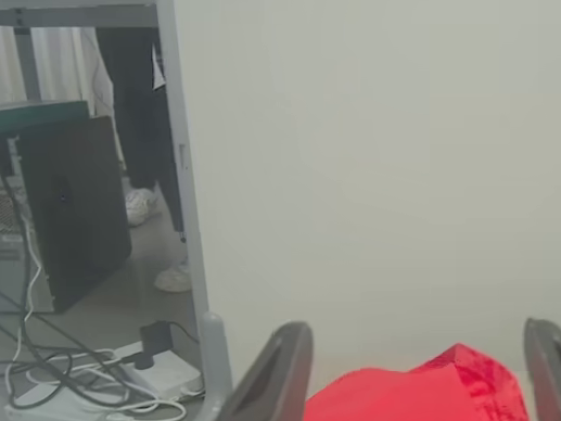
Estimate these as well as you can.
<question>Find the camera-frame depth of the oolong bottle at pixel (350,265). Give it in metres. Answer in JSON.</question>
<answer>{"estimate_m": null}</answer>
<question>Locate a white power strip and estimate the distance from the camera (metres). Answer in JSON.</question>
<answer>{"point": [63, 415], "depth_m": 1.084}</answer>
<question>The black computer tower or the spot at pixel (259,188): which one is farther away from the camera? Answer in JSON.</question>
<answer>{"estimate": "black computer tower"}</answer>
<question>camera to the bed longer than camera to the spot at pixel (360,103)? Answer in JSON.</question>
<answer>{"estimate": null}</answer>
